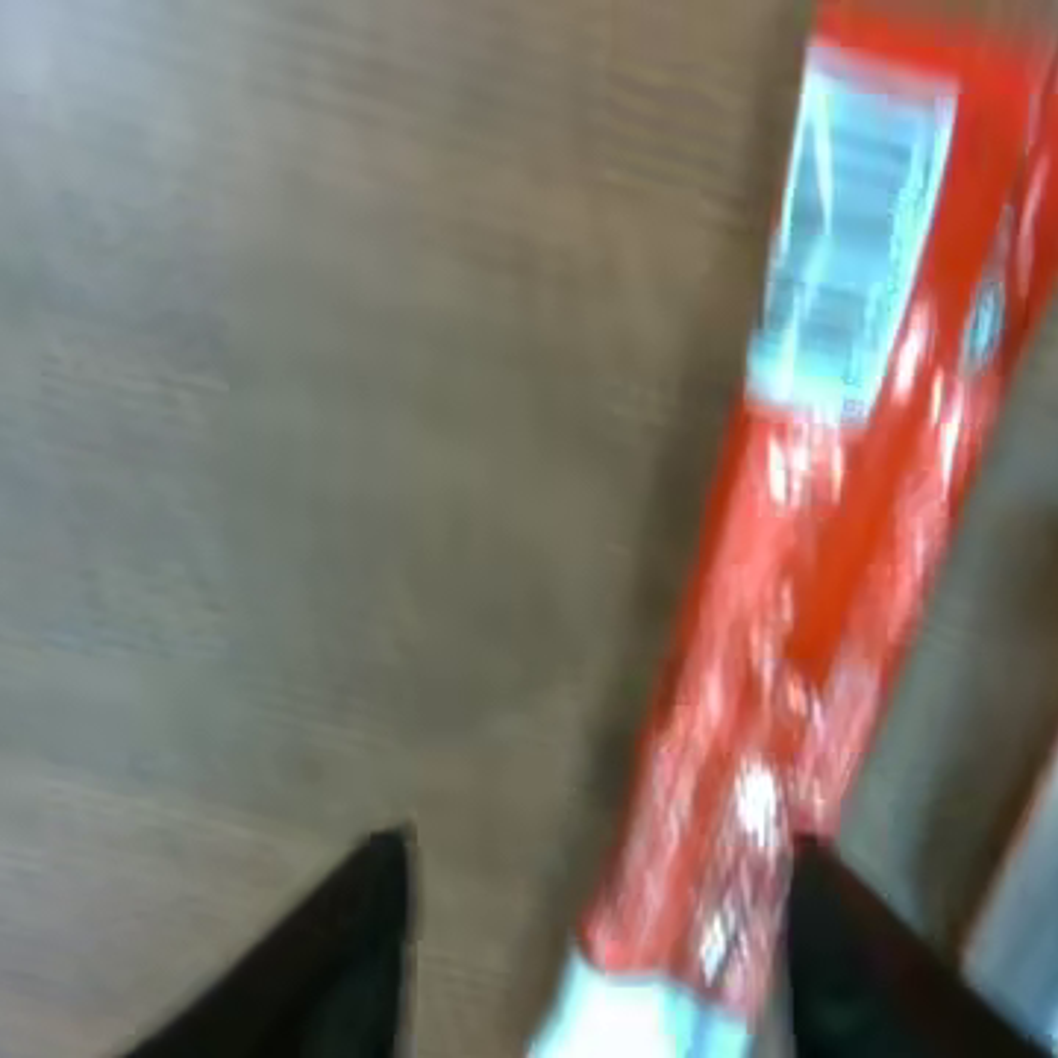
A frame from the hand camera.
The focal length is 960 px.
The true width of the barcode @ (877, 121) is 1.5 centimetres.
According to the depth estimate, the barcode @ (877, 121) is 9.6 centimetres from the camera.
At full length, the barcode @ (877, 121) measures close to 3.4 centimetres.
